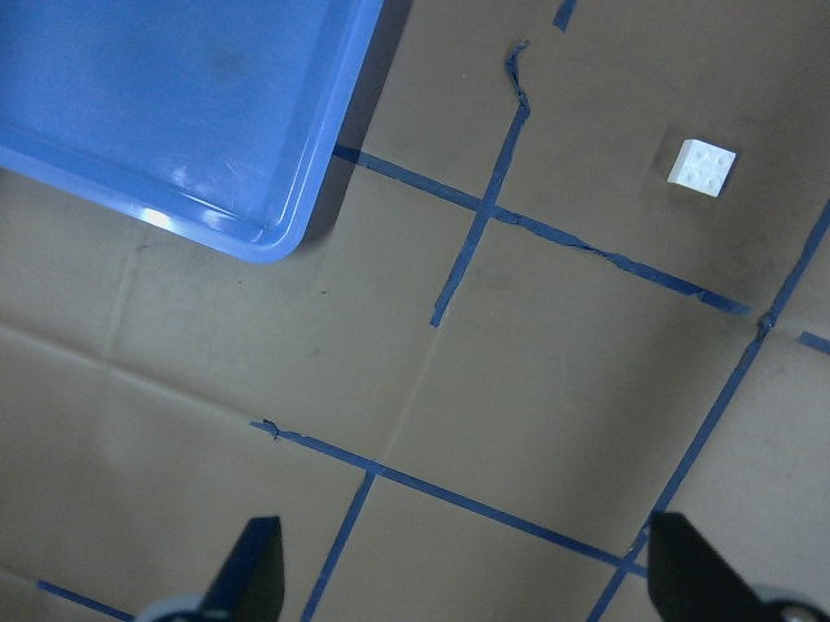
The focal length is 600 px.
Planning a pinch grasp on the block at column 702, row 167: how wide is it? Use a full sentence.
From the image, the width of the block at column 702, row 167 is estimated at 3.6 cm.
Estimate how far from the lens the block at column 702, row 167 is. Use a full sentence.
As far as I can tell, the block at column 702, row 167 is 42.3 cm from the camera.
please estimate depth for the blue tray at column 188, row 115
Use a full sentence.
The picture puts the blue tray at column 188, row 115 at a depth of 45.2 cm.
